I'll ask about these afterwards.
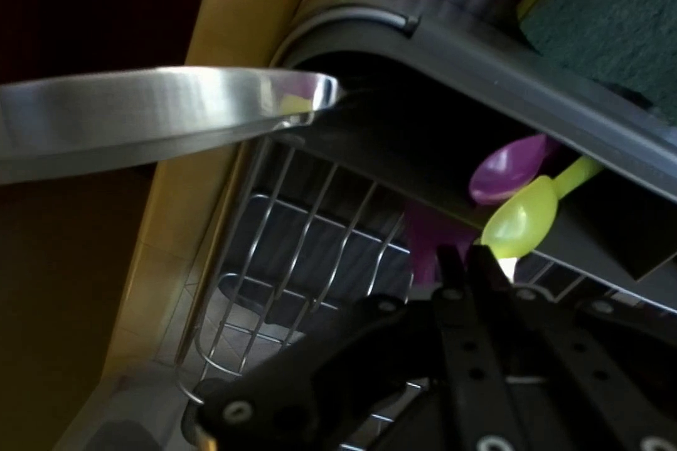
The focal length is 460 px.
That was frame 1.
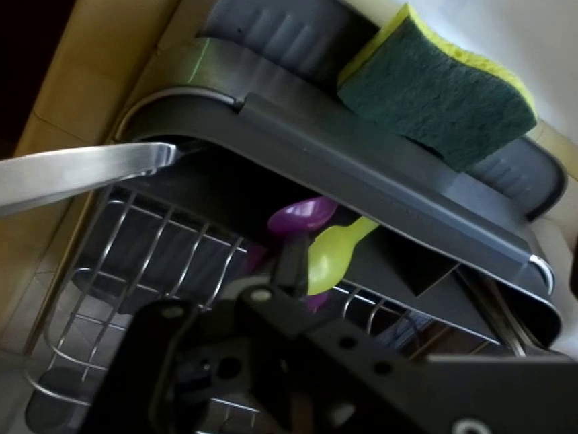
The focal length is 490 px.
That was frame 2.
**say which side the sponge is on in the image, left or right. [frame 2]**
right

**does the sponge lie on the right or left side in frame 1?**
right

